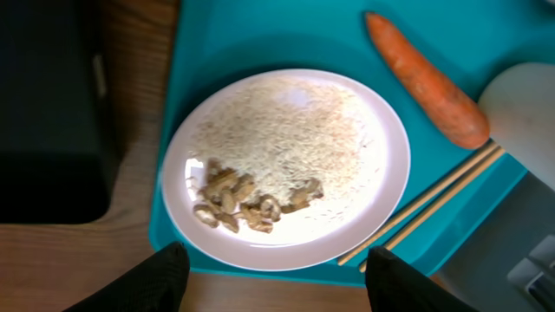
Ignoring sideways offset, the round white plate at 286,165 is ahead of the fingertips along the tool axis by 0.112m.
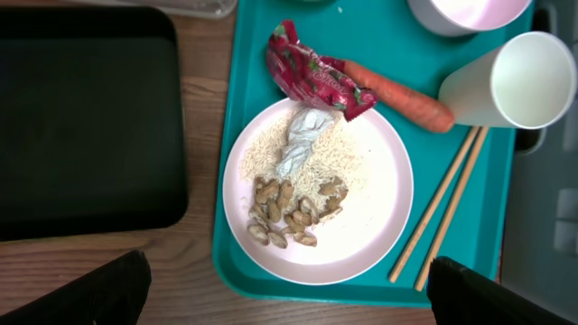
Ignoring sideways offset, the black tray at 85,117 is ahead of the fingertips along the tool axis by 0.193m.
